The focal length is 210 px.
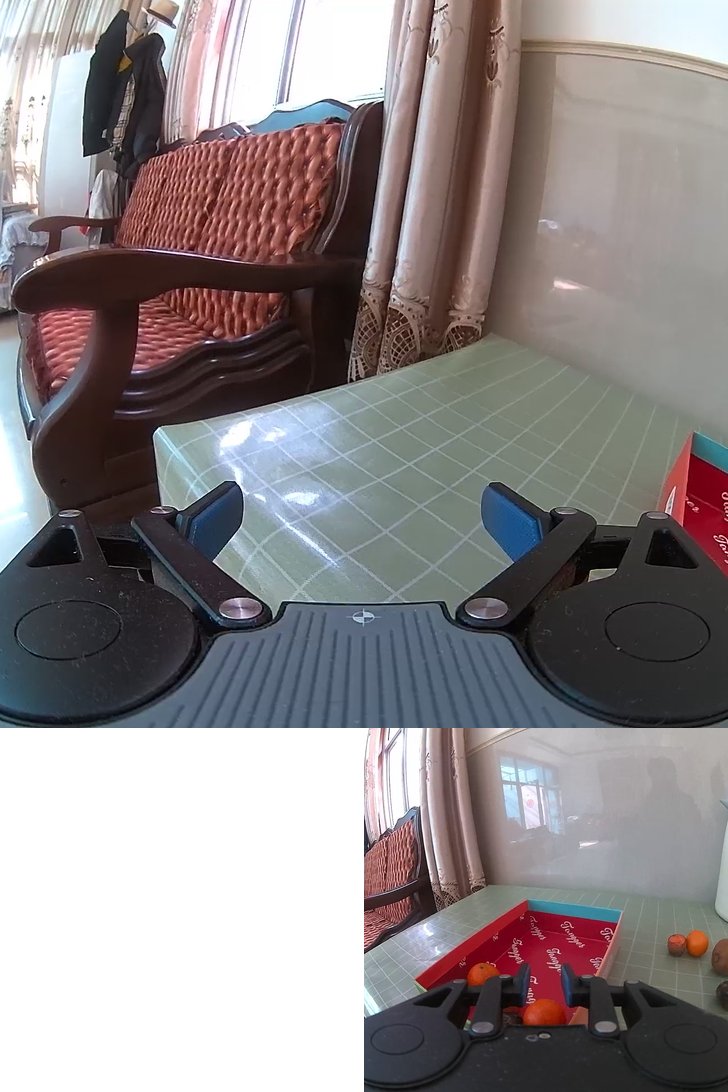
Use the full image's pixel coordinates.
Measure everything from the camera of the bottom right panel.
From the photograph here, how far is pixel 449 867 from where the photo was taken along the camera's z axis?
26.30 inches

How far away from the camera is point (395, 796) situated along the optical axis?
1.188 metres

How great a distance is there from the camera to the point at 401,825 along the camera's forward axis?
2.834 feet

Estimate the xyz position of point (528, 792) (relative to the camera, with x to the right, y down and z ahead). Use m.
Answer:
(-0.053, -0.359, 0.560)

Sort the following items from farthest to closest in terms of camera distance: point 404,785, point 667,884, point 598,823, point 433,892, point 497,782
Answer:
1. point 404,785
2. point 433,892
3. point 497,782
4. point 598,823
5. point 667,884

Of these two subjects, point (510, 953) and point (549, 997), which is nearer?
point (549, 997)

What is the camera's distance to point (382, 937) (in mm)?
632

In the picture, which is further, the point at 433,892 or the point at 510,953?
the point at 433,892

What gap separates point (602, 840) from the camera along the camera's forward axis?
51.1cm

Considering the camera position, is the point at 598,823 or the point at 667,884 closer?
the point at 667,884

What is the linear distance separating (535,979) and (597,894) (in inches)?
12.38

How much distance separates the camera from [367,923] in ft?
3.102

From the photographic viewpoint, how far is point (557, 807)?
53.8 cm

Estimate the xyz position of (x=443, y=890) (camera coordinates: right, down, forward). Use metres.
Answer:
(-0.364, -0.070, 0.677)

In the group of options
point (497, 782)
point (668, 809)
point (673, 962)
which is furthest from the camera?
point (497, 782)

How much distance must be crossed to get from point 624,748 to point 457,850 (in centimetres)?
62.5

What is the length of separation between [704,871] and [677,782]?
22.4 cm

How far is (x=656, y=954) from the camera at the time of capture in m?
0.275

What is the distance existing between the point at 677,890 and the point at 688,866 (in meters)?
0.070

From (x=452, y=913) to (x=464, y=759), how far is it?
54.9 centimetres

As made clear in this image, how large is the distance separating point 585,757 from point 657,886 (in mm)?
389

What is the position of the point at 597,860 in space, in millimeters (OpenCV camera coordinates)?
(137, -134, 538)

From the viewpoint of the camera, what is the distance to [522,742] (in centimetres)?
49.8
